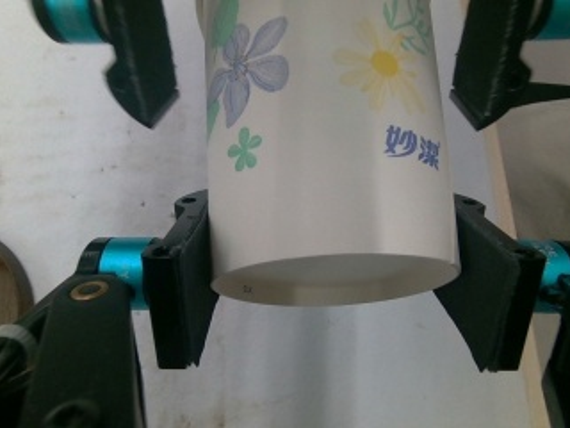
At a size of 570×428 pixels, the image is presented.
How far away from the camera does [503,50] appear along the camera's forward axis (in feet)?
0.279

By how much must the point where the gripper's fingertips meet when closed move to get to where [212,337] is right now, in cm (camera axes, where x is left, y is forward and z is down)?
(4.6, 7.1, 5.1)

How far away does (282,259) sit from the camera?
2.42 inches

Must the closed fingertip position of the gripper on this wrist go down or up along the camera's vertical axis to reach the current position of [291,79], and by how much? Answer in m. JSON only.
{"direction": "up", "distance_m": 0.031}

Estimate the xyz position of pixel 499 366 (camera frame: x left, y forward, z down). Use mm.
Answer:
(-41, 73, 29)

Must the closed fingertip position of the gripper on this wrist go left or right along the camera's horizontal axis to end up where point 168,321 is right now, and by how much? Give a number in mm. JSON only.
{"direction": "left", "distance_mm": 32}

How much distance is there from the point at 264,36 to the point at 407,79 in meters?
0.027

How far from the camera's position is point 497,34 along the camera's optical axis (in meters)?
0.086

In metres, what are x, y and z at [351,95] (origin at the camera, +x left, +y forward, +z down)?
(-0.011, 0.065, -0.020)

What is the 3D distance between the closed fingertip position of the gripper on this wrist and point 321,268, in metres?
0.045

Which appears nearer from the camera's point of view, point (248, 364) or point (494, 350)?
point (494, 350)

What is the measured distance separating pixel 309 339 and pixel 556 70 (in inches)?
41.33

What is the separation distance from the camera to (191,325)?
7.1 centimetres

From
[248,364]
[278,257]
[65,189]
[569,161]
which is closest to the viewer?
[278,257]

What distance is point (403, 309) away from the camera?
18.5 cm

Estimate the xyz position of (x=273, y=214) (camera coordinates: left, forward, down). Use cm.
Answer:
(0.2, 6.3, 0.0)

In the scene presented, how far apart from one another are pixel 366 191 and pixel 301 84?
0.021 metres

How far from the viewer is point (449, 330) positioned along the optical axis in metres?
0.182

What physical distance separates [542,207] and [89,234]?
376 millimetres

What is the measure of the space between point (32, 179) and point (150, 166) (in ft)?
0.207

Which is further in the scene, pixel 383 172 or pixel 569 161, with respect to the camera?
pixel 569 161

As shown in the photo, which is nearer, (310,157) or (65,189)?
(310,157)

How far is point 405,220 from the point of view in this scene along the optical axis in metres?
0.063

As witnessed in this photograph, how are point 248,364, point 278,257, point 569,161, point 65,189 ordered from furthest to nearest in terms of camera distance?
point 569,161 > point 65,189 > point 248,364 > point 278,257

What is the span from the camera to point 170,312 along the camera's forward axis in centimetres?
6.8

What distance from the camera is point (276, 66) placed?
68 millimetres
